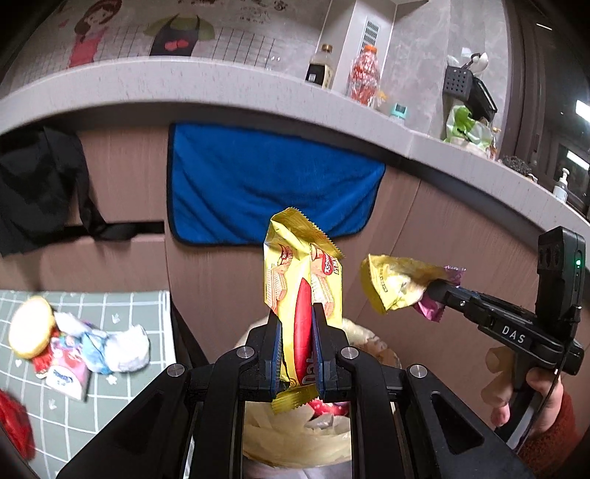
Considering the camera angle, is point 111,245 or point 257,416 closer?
point 257,416

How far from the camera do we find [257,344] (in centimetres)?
8.3

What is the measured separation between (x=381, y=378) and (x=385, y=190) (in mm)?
428

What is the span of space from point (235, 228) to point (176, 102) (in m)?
0.194

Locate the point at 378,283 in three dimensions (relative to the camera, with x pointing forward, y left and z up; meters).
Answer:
(0.161, -0.062, -0.026)

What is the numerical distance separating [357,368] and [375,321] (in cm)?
47.9

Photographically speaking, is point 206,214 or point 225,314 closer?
point 206,214

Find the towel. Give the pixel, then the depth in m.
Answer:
(269, 192), 0.314 m

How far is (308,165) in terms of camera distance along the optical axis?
31.9 centimetres

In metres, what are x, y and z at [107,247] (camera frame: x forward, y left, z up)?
(0.247, 0.273, 0.002)

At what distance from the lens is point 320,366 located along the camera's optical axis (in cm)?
7.2

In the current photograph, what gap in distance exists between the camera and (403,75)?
21.82 inches

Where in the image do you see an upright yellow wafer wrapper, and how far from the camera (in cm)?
[300,280], 11.1 cm

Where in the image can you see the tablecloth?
(121, 398)

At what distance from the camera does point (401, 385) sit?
6.1 cm

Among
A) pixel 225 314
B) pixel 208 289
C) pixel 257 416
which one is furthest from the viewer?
pixel 225 314

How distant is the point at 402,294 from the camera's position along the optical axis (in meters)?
0.169

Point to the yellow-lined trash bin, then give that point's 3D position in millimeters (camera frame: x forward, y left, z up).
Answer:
(295, 438), at (178, 0, -200)

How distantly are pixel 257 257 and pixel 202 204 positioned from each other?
5.38 inches

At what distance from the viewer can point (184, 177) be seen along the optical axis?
0.813 ft

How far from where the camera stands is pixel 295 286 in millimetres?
109
